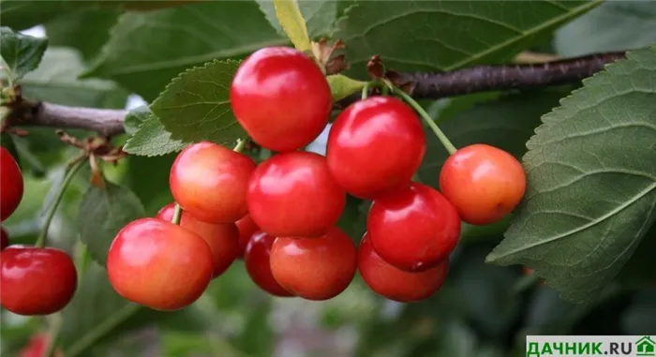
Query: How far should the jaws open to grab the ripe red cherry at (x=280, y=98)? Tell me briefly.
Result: In reality, the ripe red cherry at (x=280, y=98) is 0.021 metres wide.
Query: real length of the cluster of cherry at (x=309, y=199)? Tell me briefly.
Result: The longest measurement of the cluster of cherry at (x=309, y=199) is around 0.085 metres.
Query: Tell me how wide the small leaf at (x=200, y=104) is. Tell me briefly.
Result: The small leaf at (x=200, y=104) measures 0.018 metres across.
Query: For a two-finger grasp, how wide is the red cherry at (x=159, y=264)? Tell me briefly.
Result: Edge to edge, the red cherry at (x=159, y=264) spans 0.022 metres.
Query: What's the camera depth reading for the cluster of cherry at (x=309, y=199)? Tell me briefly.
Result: The depth of the cluster of cherry at (x=309, y=199) is 0.216 metres.
